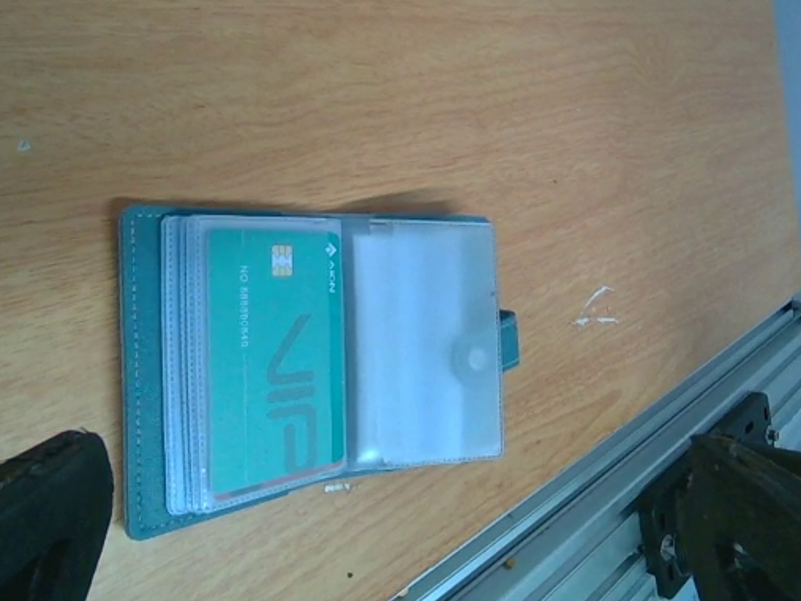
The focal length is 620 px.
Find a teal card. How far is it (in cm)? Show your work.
Pixel: (277, 366)
Endpoints: (274, 229), (277, 482)
Span in the image = sqrt((277 - 274)^2 + (482 - 229)^2) = 253 px
Physical span: about 8.7 cm
Distance from the camera = focal length * physical span / span in the image = 620 * 8.7 / 253 = 21.3 cm
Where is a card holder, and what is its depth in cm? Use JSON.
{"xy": [411, 342], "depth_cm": 24.5}
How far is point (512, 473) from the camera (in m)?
0.31
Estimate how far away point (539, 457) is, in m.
0.33
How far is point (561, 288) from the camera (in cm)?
34.5
